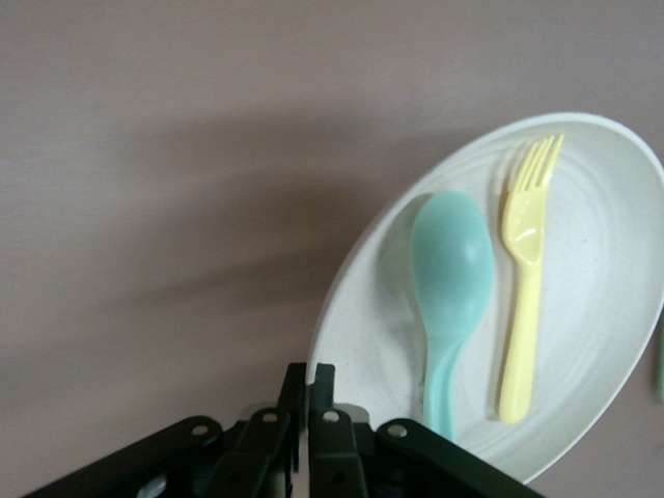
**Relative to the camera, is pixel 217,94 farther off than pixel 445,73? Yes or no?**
No

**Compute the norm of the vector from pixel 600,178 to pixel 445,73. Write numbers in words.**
Fourteen centimetres

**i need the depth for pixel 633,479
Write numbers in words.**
Forty-six centimetres

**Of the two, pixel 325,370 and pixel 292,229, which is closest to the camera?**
Pixel 325,370

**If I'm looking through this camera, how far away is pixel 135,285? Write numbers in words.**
Twenty-three centimetres

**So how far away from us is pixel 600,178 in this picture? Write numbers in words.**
Eighteen centimetres

